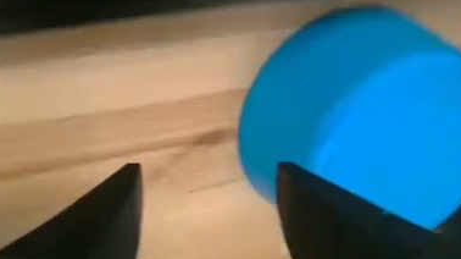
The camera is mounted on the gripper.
As viewed from the wrist camera, by how much is the blue mini bowl near (372, 105) above or below the gripper's line?
0.008 meters up
Is the blue mini bowl near (372, 105) rightward of where the gripper currently is?
yes
After a 0.07 meters push forward along its pointing axis, is the end effector still shy of the blue mini bowl near (372, 105)?
no
